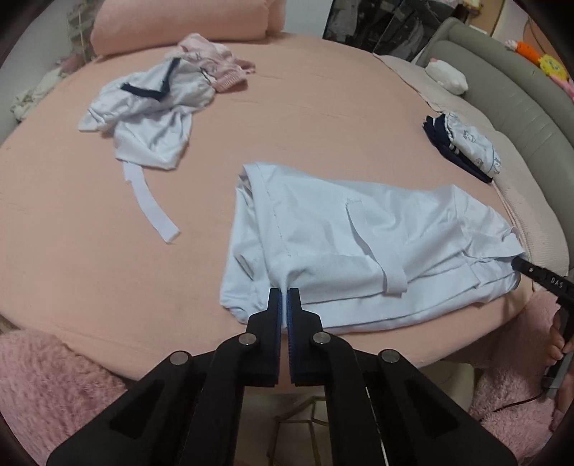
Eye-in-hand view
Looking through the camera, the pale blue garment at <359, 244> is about 15 centimeters away.
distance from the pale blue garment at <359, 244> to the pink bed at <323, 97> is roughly 35 centimeters
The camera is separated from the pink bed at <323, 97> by 36 centimeters.
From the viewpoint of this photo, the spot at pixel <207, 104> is 29 centimeters away.
